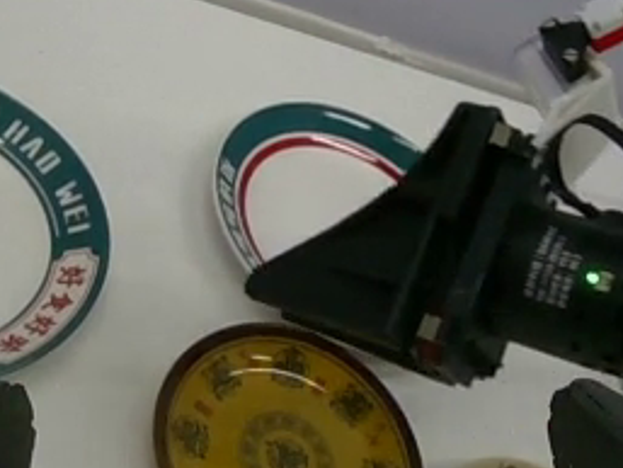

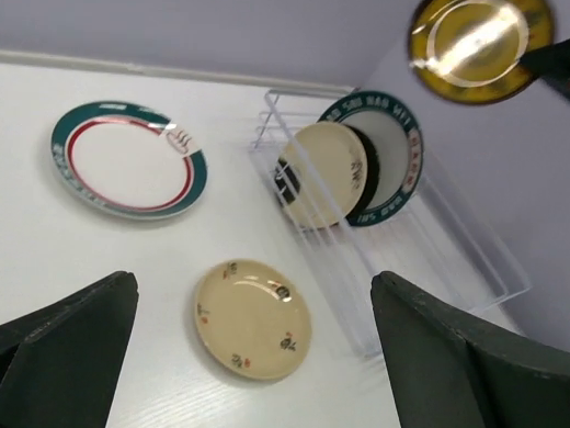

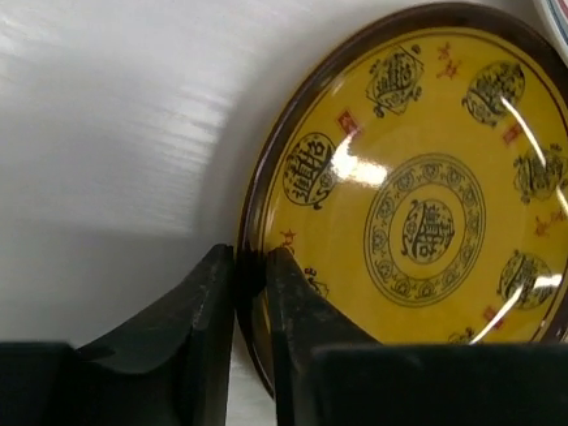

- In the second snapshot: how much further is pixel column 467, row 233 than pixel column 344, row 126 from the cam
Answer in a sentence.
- Pixel column 467, row 233 is farther from the camera than pixel column 344, row 126 by 25.8cm.
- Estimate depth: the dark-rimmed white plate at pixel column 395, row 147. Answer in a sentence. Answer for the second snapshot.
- Along the camera's viewing axis, the dark-rimmed white plate at pixel column 395, row 147 is 60.8cm out.
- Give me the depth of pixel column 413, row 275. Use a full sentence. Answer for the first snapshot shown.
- The distance from the camera to pixel column 413, row 275 comes out to 36.4cm.
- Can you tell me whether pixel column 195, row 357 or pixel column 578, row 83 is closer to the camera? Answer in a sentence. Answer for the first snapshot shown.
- Comparing how far pixel column 195, row 357 and pixel column 578, row 83 are from the camera, the nearer is pixel column 578, row 83.
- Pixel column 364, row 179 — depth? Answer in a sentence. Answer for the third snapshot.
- By my estimate, pixel column 364, row 179 is 16.1cm from the camera.
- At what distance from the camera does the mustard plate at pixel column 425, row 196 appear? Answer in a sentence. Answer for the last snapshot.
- The distance from the camera to the mustard plate at pixel column 425, row 196 is 17.3cm.
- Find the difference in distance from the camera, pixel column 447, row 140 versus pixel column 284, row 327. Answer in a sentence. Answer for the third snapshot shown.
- The range offset of pixel column 447, row 140 beyond pixel column 284, row 327 is 8.3cm.
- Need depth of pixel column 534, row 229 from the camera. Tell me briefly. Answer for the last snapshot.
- Pixel column 534, row 229 appears at a camera distance of 19.5cm.
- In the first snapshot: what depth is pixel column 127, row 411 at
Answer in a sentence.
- The distance between the lens and pixel column 127, row 411 is 46.4cm.
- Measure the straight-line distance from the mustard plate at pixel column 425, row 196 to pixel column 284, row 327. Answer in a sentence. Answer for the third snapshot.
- The vector from the mustard plate at pixel column 425, row 196 to pixel column 284, row 327 has a length of 10.0cm.
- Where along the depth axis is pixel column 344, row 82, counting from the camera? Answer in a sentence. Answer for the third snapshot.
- The camera sees pixel column 344, row 82 at a depth of 14.9cm.
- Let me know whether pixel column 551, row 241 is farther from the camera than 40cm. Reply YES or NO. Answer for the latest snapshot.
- NO
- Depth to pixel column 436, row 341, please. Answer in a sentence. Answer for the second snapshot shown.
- Seen from the camera, pixel column 436, row 341 lies at a depth of 9.3cm.
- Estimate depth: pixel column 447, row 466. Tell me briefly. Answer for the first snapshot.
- Pixel column 447, row 466 appears at a camera distance of 53.4cm.
